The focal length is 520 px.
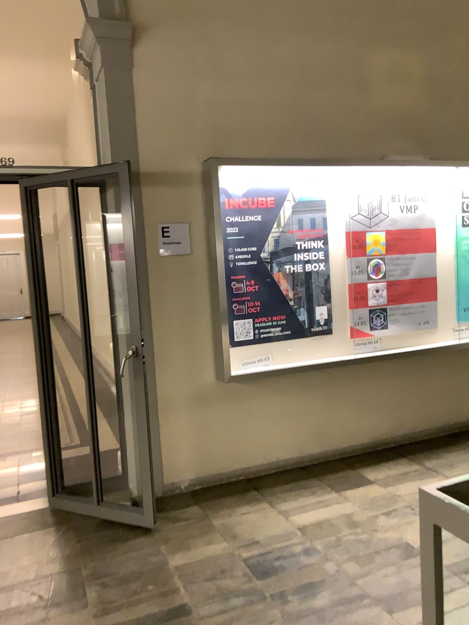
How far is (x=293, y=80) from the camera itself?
3688 millimetres

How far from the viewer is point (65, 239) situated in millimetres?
3459

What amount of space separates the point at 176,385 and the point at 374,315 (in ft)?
5.31

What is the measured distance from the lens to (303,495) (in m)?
3.40

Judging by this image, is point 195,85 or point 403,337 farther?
point 403,337

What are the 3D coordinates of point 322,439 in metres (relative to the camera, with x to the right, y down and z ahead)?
(0.68, 1.02, 3.95)

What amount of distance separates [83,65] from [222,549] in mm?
3180

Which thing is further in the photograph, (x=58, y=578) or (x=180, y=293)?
(x=180, y=293)

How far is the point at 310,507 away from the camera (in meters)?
3.21

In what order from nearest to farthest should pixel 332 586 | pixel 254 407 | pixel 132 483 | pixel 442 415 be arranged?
pixel 332 586 → pixel 132 483 → pixel 254 407 → pixel 442 415

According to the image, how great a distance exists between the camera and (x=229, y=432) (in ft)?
12.0

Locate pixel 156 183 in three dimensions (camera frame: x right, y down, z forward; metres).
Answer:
(-0.50, -0.80, 3.38)

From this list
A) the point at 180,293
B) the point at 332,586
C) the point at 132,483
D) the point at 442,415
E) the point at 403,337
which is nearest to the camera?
the point at 332,586

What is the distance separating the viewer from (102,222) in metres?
3.17

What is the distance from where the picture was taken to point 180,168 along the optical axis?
3439 millimetres

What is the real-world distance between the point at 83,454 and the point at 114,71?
2.43m

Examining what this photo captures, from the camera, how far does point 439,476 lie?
3523mm

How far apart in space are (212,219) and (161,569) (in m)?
2.11

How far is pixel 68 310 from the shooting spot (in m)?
3.50

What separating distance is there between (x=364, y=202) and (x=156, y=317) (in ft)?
5.86

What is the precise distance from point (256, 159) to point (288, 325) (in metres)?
1.19

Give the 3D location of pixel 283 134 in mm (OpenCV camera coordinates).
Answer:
(354, -1215, 3691)

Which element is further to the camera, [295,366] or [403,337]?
[403,337]
